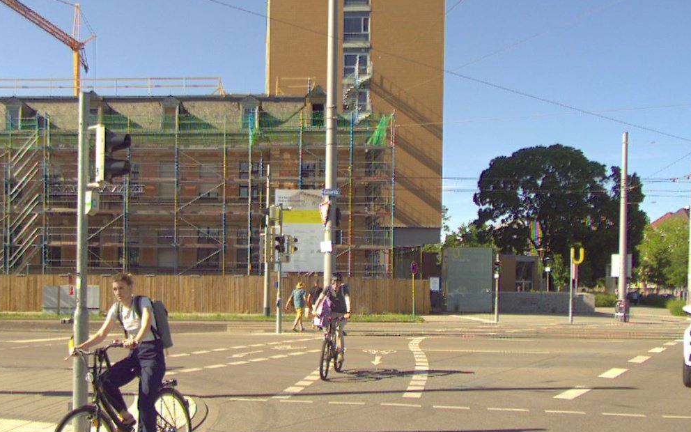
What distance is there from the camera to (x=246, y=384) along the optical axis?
10880 millimetres

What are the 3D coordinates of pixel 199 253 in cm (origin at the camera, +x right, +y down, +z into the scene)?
(-1067, 262, 4982)

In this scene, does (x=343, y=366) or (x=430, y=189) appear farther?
(x=430, y=189)

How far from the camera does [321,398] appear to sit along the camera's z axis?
9.67 metres

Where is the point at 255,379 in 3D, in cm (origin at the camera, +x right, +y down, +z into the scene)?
(-153, 268, 1159)

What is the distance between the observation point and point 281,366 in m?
13.4

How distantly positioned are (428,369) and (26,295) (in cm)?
3014

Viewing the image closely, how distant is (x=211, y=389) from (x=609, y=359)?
28.6 ft

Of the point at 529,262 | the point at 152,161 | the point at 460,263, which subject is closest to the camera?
the point at 152,161

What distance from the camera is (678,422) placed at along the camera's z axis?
338 inches

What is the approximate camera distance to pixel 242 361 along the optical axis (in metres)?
14.0

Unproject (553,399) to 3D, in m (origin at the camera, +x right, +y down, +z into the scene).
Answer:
(2.83, 2.47, 10.08)

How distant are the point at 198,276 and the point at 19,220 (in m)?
14.2

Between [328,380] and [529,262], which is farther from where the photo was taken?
[529,262]

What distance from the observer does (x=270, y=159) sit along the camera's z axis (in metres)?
42.8

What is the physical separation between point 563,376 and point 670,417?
12.2ft

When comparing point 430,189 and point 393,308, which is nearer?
point 393,308

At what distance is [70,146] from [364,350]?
32332mm

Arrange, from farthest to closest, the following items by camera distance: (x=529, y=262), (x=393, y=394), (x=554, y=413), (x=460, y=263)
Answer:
1. (x=529, y=262)
2. (x=460, y=263)
3. (x=393, y=394)
4. (x=554, y=413)

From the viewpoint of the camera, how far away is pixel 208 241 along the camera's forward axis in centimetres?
4998

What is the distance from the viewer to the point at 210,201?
143 feet

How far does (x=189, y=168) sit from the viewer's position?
44.1 m

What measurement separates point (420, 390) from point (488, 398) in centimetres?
104
